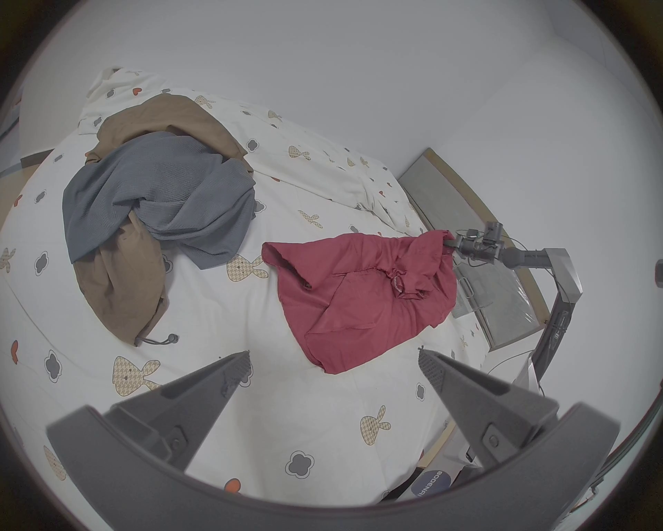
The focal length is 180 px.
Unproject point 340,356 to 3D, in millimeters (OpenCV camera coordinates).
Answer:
(17, 169, 316)

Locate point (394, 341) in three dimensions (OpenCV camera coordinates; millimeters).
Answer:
(151, 178, 394)

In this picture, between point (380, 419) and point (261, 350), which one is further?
point (380, 419)

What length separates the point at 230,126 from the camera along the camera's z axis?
1.537 ft

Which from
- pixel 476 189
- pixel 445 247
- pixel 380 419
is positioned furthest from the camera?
pixel 476 189

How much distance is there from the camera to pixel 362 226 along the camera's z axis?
65.9cm

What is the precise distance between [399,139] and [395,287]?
1169 millimetres

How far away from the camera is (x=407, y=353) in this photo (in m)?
0.43

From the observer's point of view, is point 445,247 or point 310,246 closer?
point 310,246

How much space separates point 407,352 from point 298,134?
97.4cm

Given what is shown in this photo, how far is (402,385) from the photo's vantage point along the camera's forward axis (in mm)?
363

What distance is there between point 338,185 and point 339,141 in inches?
22.61

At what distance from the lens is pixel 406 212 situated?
89.0 cm

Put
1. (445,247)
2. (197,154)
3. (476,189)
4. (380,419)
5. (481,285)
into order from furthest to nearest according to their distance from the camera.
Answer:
1. (476,189)
2. (481,285)
3. (445,247)
4. (380,419)
5. (197,154)

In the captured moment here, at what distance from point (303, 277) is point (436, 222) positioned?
1219 mm

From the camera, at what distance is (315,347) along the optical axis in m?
0.30

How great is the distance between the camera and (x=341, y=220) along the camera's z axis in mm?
603

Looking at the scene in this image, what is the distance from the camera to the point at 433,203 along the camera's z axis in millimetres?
1184

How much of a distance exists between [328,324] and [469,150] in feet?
5.39

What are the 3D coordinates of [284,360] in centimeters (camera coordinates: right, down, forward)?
(-7.7, 15.5, 27.0)

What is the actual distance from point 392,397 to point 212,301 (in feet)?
1.35

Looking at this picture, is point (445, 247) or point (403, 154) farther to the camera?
point (403, 154)

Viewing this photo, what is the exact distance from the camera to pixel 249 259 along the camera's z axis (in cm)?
33.5
